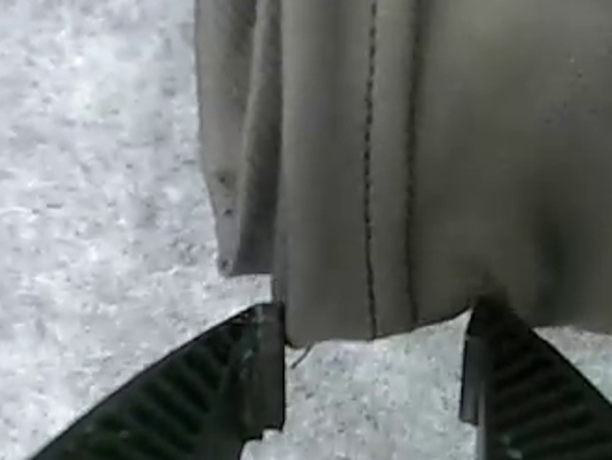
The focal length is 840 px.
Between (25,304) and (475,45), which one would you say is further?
(25,304)

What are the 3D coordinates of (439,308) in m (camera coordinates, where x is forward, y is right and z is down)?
(0.131, 0.021, 0.012)

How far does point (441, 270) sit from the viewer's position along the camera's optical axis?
0.420 feet

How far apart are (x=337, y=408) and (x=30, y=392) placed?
51 millimetres

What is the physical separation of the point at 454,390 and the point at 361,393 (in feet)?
0.05

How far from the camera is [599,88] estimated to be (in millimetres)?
118

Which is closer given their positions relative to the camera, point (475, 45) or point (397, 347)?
point (475, 45)

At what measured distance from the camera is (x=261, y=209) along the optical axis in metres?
0.12

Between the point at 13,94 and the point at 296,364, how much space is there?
6.1 cm

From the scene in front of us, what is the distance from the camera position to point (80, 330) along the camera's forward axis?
0.448ft

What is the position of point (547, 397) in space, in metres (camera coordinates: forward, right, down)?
(0.101, 0.028, 0.020)

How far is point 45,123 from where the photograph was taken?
119 mm

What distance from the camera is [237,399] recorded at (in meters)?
0.12

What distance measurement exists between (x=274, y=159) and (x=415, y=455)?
63mm

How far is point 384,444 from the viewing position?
14.8cm

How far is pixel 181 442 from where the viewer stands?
98 millimetres

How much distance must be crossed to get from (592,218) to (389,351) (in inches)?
1.49

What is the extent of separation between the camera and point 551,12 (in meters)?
0.11

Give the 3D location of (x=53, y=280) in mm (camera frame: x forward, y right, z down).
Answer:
(132, -39, 8)
